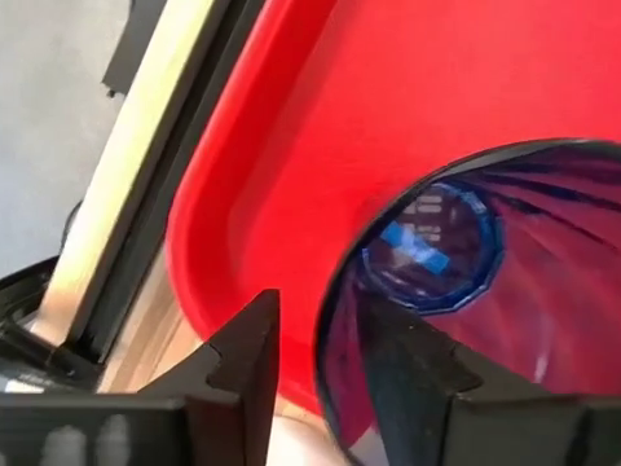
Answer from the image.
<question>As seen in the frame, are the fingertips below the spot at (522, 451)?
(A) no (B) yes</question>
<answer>(A) no</answer>
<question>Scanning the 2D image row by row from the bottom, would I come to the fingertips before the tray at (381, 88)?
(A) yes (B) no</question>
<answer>(A) yes</answer>
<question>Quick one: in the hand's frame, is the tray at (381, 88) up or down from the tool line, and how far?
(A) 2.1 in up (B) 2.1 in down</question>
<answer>(A) 2.1 in up</answer>
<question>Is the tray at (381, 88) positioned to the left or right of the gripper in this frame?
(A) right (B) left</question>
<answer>(A) right</answer>
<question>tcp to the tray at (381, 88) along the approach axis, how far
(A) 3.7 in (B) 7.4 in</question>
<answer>(A) 3.7 in</answer>
